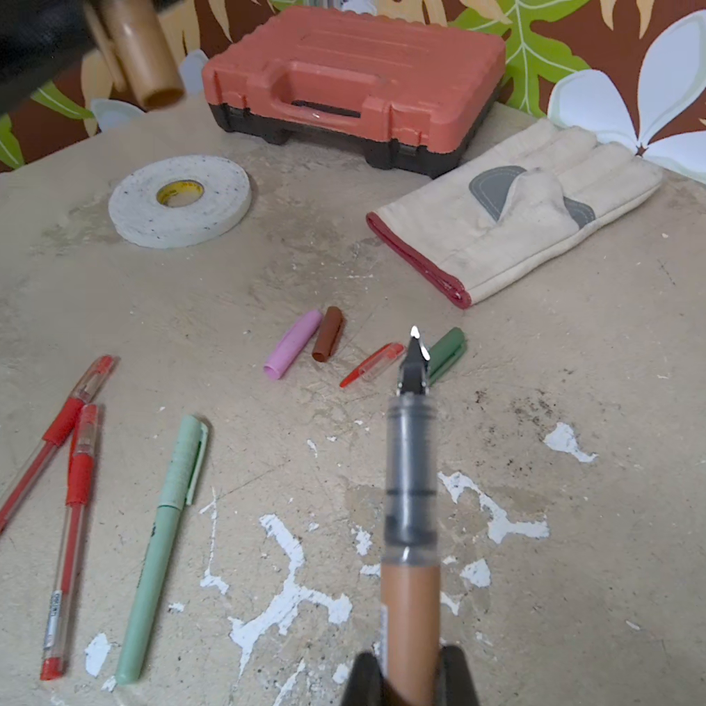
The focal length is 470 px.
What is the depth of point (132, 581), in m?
0.245
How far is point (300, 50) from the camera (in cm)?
46.6
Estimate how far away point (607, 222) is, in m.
0.396
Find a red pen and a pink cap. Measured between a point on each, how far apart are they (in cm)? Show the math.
Red pen: pixel (84, 392), depth ~ 30.3 cm
Pink cap: pixel (293, 343), depth ~ 32.0 cm
Gap across the image ~ 13.5 cm
Depth gap = 32.0 - 30.3 = 1.7 cm
Straight-line distance = sqrt(gap across the image**2 + depth gap**2) = sqrt(13.5**2 + 1.7**2) = 13.6 cm
